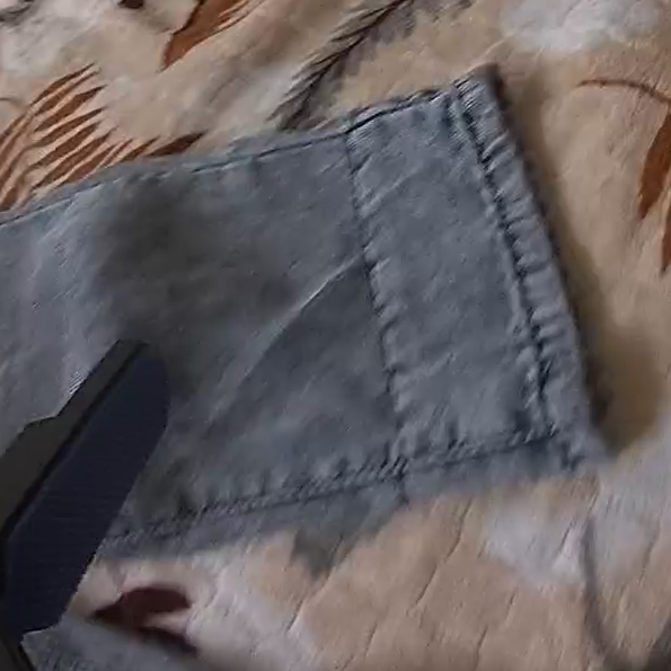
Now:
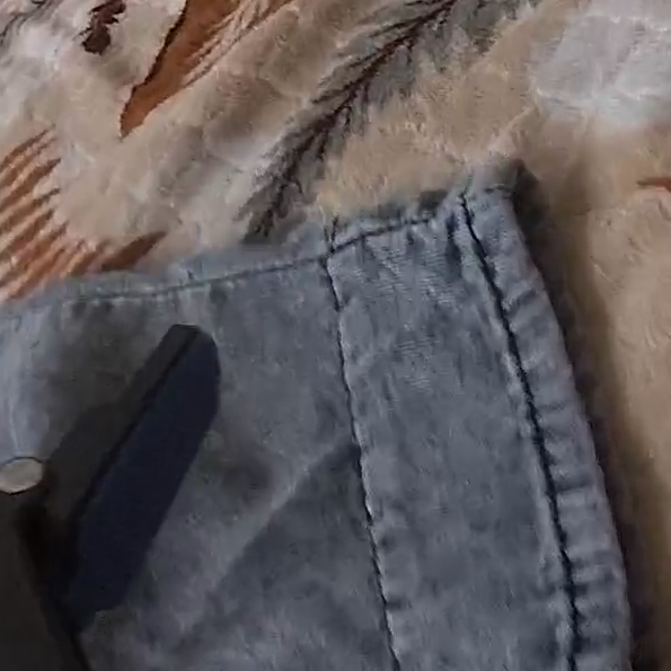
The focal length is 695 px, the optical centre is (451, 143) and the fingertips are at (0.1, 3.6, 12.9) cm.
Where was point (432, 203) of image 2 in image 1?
[432, 91]
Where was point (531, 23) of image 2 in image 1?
out of view
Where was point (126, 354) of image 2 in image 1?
[175, 213]
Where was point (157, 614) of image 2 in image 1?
[191, 406]
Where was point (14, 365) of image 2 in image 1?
[67, 227]
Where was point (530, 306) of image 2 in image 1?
[503, 153]
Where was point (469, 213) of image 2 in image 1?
[460, 93]
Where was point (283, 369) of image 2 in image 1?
[309, 215]
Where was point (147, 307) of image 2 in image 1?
[192, 179]
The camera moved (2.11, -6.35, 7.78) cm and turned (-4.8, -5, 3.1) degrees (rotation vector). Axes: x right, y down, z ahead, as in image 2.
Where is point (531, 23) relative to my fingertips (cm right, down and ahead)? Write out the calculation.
Same point in image 1: out of view, so can't triangulate
Depth ~ 25.4 cm
Right of the camera = (x - centre x) * depth / focal length = (531 - 451) * 25.4 / 695 = 2.9 cm
Down from the camera = (y - centre y) * depth / focal length = (23 - 143) * 25.4 / 695 = -4.4 cm
Offset = (right, down, depth) - fingertips = (2.9, -4.4, 25.4) - (0.1, 3.6, 12.9) = (2.8, -8.0, 12.5) cm
Between the fingers? no
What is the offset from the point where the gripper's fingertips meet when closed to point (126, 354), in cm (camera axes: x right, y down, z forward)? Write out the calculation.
Same point in image 1: (175, 213)
Lens distortion: too large to triangulate
Depth ~ 21.3 cm
Right of the camera ~ -11.2 cm
Down from the camera ~ 7.3 cm
Offset = (right, down, depth) - fingertips = (-11.2, 7.3, 21.3) - (0.1, 3.6, 12.9) = (-11.3, 3.7, 8.4) cm
Between the fingers? no
